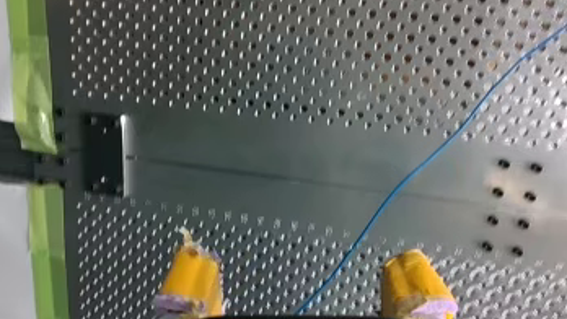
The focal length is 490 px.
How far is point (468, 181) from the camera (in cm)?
50.3
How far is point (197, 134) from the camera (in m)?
0.552
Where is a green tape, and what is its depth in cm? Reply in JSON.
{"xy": [28, 80], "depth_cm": 57.5}
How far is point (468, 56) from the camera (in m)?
0.474
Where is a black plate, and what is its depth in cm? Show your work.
Location: (101, 155)
Edge pixels: (101, 114), (101, 194)
Span in the image = 194 - 114 = 80 px
Real span: about 9.5 cm
Distance = focal length * real span / span in the image = 490 * 9.5 / 80 = 58.2 cm
